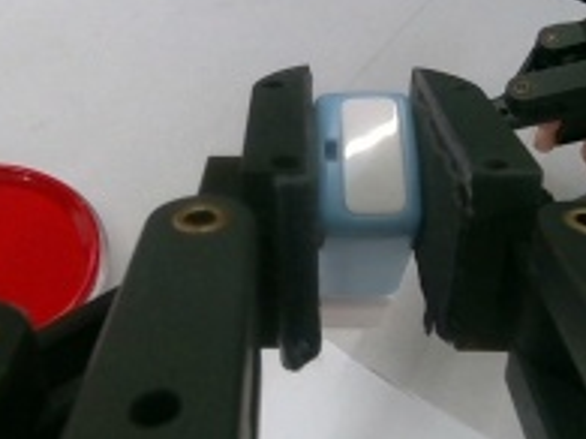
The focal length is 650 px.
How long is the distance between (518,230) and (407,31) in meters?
0.309

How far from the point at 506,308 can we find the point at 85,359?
0.055 m

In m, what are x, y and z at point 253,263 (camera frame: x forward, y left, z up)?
(0.073, 0.004, -0.005)

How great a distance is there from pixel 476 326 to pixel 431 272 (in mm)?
10

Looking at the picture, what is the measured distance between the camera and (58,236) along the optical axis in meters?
0.224

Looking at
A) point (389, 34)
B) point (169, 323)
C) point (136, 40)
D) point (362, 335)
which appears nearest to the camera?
point (169, 323)

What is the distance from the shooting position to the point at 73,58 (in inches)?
11.79

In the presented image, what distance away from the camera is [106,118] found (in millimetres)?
280

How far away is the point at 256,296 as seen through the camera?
0.073 m

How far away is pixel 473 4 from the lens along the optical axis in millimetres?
406

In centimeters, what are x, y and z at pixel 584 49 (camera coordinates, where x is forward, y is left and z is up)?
(20.8, -9.6, 5.6)

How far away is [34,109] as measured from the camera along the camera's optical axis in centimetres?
27.5

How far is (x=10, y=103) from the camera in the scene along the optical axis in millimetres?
274

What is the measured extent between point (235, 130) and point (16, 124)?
0.297 feet

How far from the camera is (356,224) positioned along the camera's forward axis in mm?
100

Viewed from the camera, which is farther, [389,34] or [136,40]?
[389,34]

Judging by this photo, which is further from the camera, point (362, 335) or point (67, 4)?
point (67, 4)
